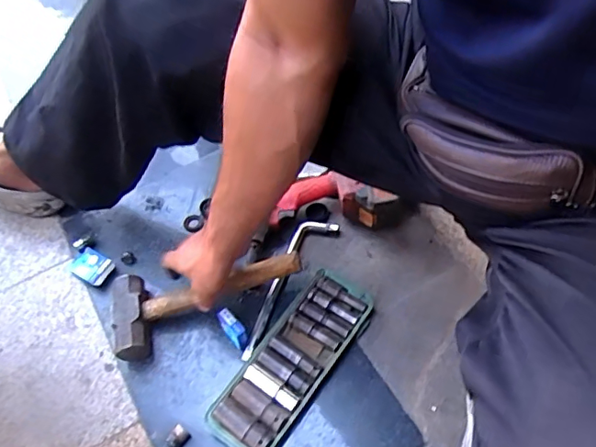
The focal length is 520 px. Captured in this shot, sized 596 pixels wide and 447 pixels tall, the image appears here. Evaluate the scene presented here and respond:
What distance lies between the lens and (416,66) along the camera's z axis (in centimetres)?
49.8

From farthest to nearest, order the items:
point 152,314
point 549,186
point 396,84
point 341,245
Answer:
point 341,245, point 152,314, point 396,84, point 549,186

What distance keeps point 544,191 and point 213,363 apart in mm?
496

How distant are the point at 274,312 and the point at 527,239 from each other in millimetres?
424

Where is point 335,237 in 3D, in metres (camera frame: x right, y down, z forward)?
(0.060, 0.022, 0.826)

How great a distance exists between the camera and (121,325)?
27.67 inches

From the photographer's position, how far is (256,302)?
29.93 inches

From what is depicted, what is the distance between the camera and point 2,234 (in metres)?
0.875

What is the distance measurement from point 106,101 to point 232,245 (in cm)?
22.2

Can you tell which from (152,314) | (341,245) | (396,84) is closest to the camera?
(396,84)

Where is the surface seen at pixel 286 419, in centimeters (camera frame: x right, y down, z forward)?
(-1.4, 24.5, 64.1)

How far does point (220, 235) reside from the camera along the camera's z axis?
1.913 ft

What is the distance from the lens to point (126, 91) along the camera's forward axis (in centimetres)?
57.3

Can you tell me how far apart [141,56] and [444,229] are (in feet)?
1.601

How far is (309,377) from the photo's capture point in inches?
26.33

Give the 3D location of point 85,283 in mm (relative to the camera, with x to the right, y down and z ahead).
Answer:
(-324, 92, 794)

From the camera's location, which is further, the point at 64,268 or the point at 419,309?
the point at 64,268

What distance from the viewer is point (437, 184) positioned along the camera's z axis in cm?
45.4

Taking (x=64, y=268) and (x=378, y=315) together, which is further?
(x=64, y=268)

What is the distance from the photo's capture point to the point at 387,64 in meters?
0.520

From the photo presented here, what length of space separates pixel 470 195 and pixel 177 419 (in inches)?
18.45

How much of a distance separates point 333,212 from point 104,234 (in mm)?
377

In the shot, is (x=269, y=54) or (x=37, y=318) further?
(x=37, y=318)
